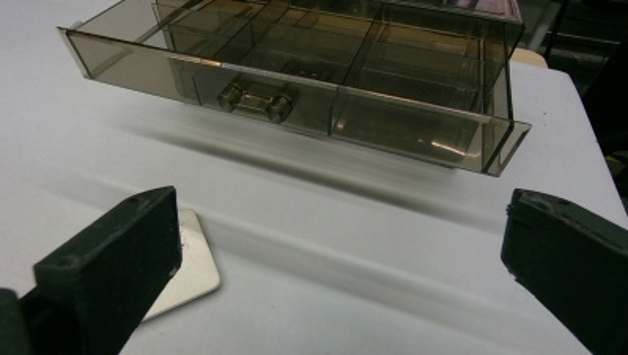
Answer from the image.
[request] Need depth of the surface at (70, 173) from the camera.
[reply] 23.1 centimetres
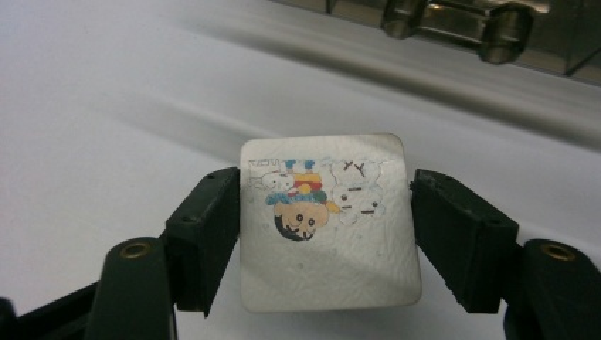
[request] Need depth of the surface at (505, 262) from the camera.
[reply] 6.8 centimetres
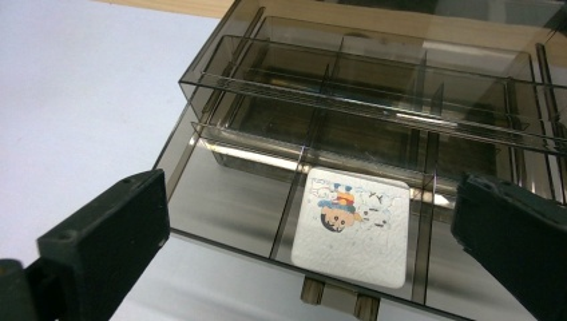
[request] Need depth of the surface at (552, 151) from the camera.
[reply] 13.5 centimetres
